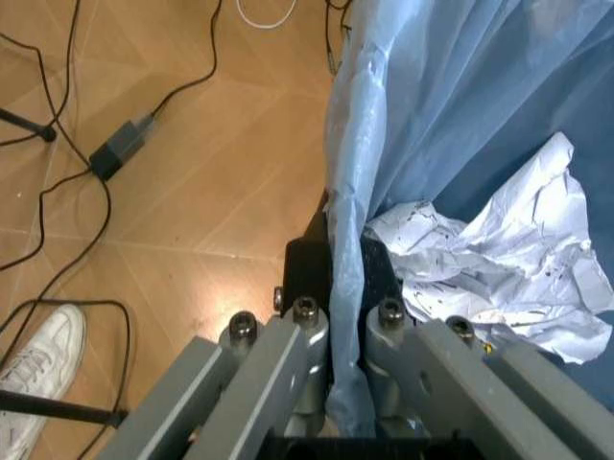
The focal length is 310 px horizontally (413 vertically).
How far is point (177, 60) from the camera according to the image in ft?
2.936

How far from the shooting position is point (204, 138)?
84.7 cm

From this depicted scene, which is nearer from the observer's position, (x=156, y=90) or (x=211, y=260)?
(x=211, y=260)

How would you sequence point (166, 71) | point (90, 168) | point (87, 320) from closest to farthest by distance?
point (87, 320) → point (90, 168) → point (166, 71)

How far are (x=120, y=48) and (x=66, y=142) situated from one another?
253 millimetres

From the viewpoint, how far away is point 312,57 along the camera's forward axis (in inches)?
37.58

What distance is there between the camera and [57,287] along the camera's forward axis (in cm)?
71.0

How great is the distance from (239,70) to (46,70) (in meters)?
0.518

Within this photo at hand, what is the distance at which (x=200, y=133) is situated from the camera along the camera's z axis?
2.785 ft

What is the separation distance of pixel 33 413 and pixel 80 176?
1.527 ft

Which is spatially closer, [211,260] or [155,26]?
[211,260]

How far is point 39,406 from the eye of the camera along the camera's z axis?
480mm

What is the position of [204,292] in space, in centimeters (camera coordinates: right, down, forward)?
(-24.7, 11.4, 75.0)

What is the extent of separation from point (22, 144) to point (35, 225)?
0.178 meters

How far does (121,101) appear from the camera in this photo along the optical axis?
33.22 inches

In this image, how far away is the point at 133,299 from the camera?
0.725m

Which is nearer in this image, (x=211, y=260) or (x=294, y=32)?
(x=211, y=260)

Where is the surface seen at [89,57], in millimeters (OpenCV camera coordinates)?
(-612, -364, 865)

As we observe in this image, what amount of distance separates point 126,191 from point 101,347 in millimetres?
288

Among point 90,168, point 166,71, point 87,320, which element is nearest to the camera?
point 87,320

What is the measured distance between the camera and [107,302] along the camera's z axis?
0.716m

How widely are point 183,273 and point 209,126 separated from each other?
0.313 meters

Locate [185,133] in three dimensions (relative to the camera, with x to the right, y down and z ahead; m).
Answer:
(-0.330, -0.197, 0.844)
